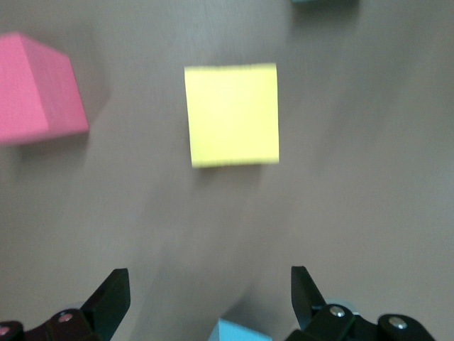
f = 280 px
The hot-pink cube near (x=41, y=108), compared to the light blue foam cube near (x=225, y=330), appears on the left side in the image.
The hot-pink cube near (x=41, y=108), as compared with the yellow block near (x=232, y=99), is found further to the left in the image.
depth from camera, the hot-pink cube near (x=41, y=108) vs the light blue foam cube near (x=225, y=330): closer
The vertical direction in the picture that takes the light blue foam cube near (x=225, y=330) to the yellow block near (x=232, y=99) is up.
